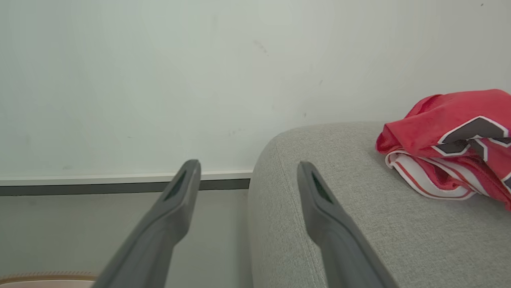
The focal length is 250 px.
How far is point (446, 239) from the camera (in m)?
0.212
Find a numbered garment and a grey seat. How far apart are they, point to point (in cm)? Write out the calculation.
Numbered garment: pixel (480, 141), depth ≈ 20.8 cm
Grey seat: pixel (477, 258), depth ≈ 19.4 cm
Gap in the image plane ≈ 9.8 cm
Depth gap = 20.8 − 19.4 = 1.4 cm
Straight-line distance = √(gap in the image plane² + depth gap²) = √(9.8² + 1.4²) = 9.9 cm
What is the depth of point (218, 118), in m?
0.661
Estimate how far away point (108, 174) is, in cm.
72.7
